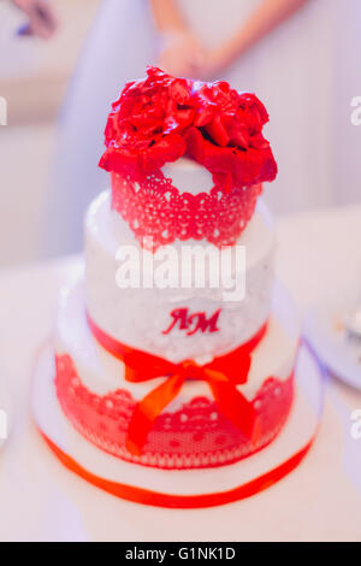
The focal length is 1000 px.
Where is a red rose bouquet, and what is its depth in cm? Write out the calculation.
Position in the image: (189, 130)
Opposite edges: (108, 117), (268, 143)
Size in pixels = √((268 - 108)² + (143 - 117)²) = 162 px
Actual size ≈ 16.4 cm
Depth = focal length × actual size / size in pixels = 1000 × 16.4 / 162 = 101.2 cm
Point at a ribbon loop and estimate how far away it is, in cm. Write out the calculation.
Position in the image: (176, 379)
Opposite edges: (125, 378), (252, 404)
Size in pixels = √((252 - 125)² + (404 - 378)²) = 130 px
Actual size ≈ 14.2 cm
Depth = focal length × actual size / size in pixels = 1000 × 14.2 / 130 = 109.2 cm
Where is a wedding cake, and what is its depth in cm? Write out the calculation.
Position in the image: (178, 310)
Opposite edges: (171, 505), (185, 82)
Size in pixels = √((185 - 171)² + (505 - 82)²) = 423 px
Actual size ≈ 46.4 cm
Depth = focal length × actual size / size in pixels = 1000 × 46.4 / 423 = 109.7 cm
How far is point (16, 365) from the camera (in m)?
1.286
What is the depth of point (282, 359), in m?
1.147
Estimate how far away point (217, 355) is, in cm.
111.1
